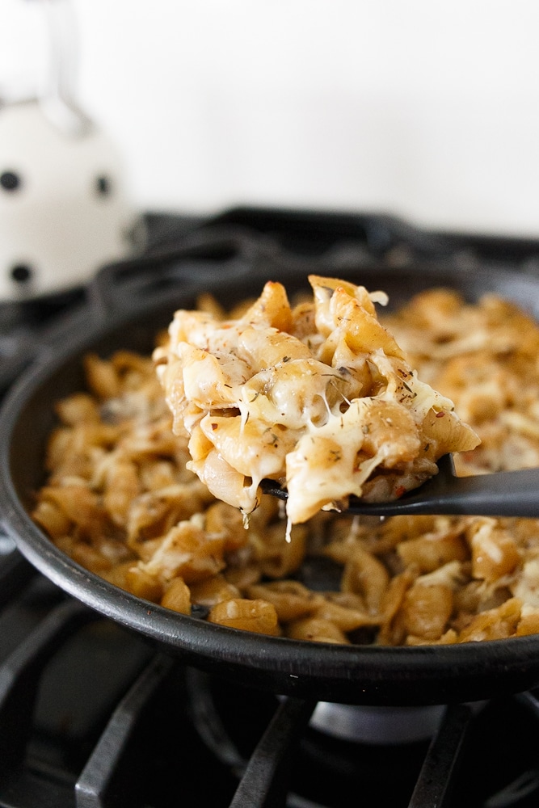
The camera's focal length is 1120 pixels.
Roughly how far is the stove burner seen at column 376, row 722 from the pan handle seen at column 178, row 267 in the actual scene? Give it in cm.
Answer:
My estimate is 32.3 cm.
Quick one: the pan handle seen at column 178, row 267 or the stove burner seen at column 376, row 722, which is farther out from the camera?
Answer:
The pan handle, it's more distant.
